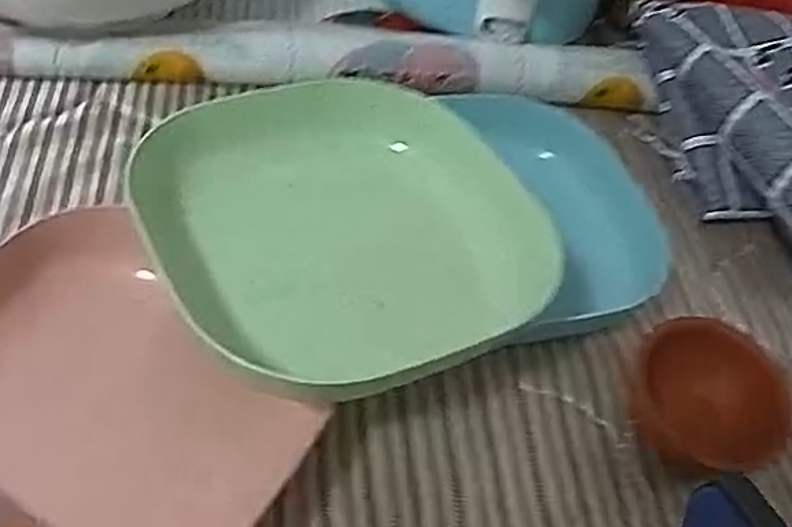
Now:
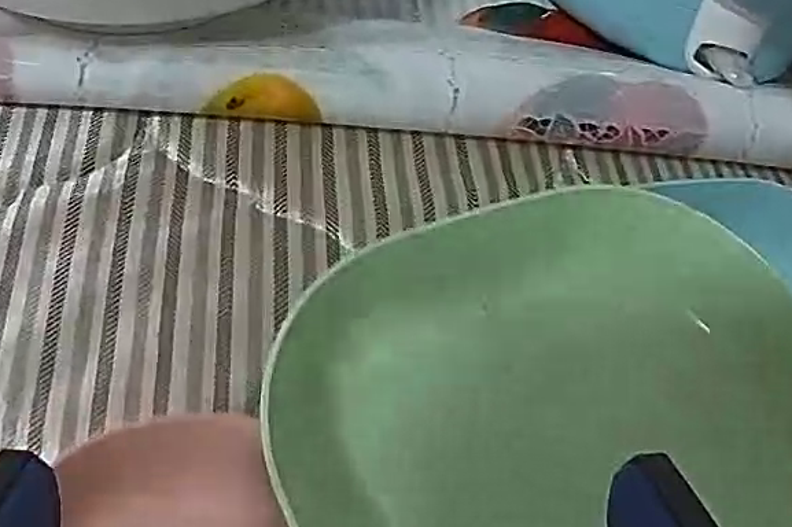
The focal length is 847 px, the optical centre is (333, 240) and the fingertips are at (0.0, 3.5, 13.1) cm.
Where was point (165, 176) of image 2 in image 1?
[106, 113]
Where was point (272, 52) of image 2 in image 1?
[176, 38]
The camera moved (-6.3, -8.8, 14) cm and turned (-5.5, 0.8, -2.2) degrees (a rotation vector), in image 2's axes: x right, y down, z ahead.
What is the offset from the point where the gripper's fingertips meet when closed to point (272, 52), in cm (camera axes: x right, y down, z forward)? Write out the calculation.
In image 1: (176, 38)
Lens distortion: too large to triangulate
Depth by eye ≈ 27.8 cm
Right of the camera ≈ -2.1 cm
Down from the camera ≈ -6.3 cm
Offset = (right, down, depth) - fingertips = (-2.1, -6.3, 27.8) - (0.0, 3.5, 13.1) = (-2.1, -9.8, 14.7) cm
Between the fingers? no
